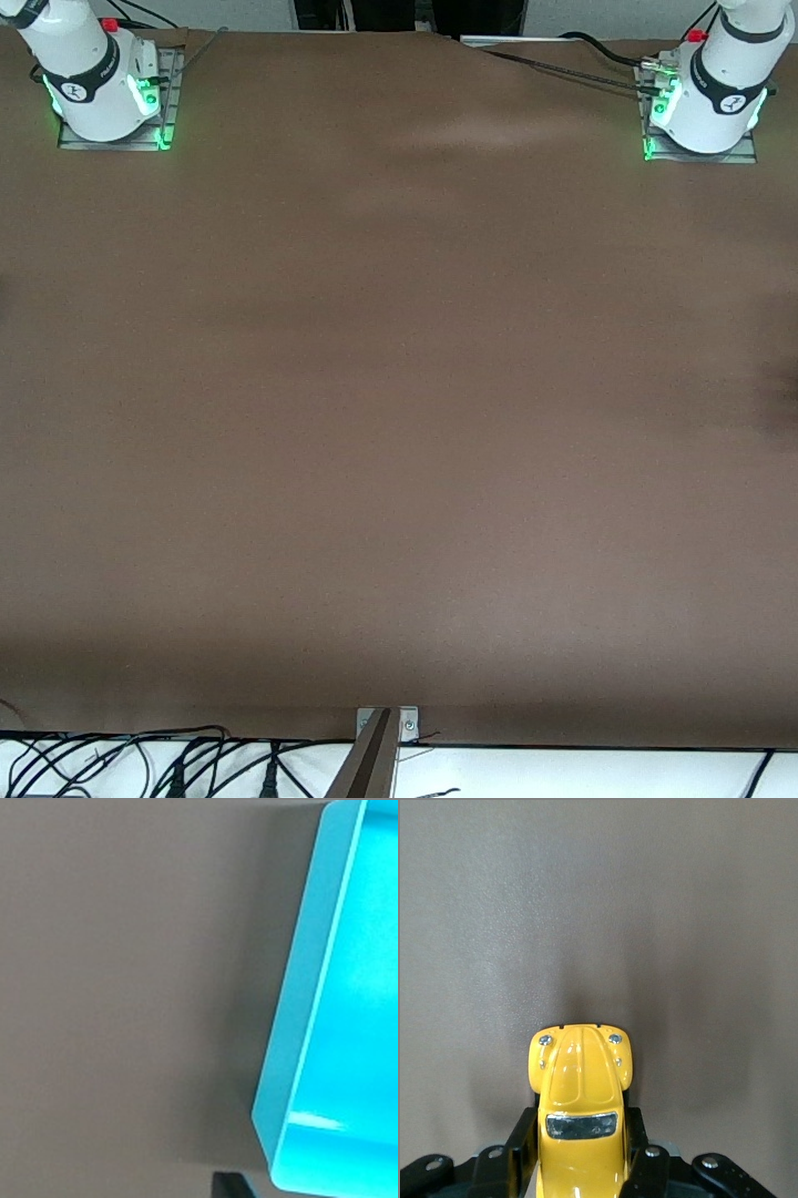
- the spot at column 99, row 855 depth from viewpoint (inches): 21.5
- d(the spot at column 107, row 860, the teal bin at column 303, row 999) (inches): 7.8
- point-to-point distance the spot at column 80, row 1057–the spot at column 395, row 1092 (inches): 11.6
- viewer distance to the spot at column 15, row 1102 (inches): 23.2
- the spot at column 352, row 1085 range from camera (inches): 25.2
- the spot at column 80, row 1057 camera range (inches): 23.2
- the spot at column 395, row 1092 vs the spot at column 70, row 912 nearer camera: spot at column 70, row 912
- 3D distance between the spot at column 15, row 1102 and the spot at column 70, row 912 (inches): 7.3
